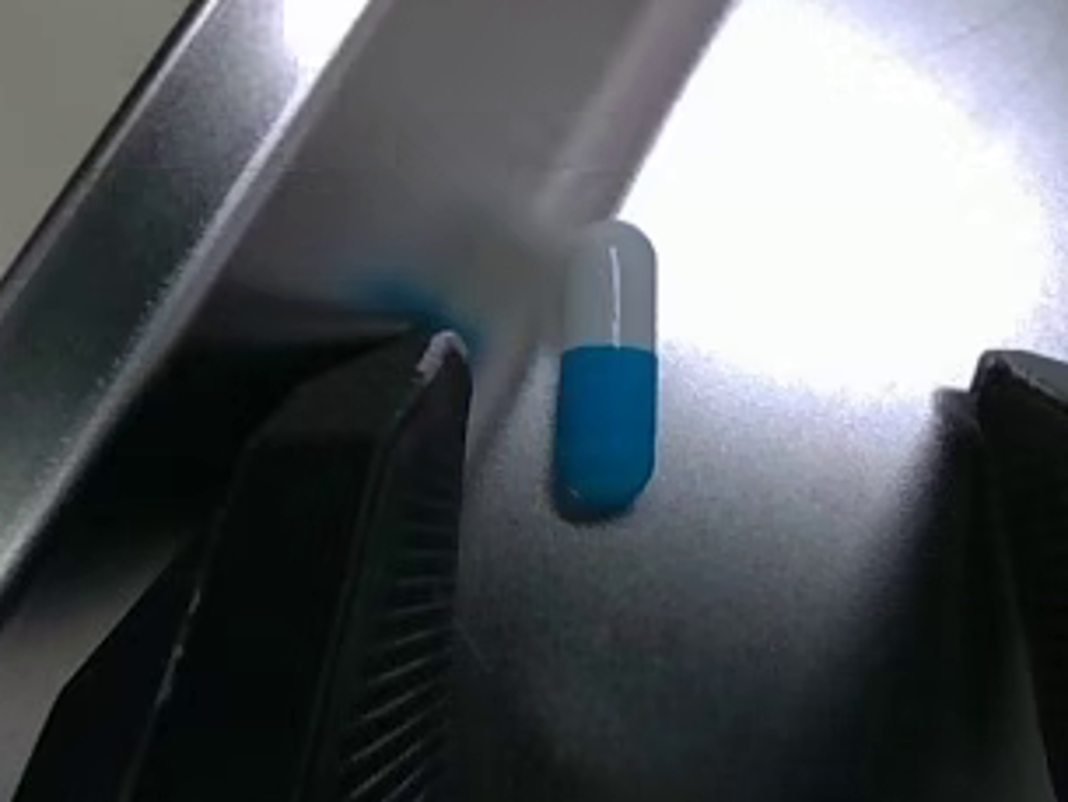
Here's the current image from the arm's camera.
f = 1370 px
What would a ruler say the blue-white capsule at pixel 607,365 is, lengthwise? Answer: approximately 0.9 inches
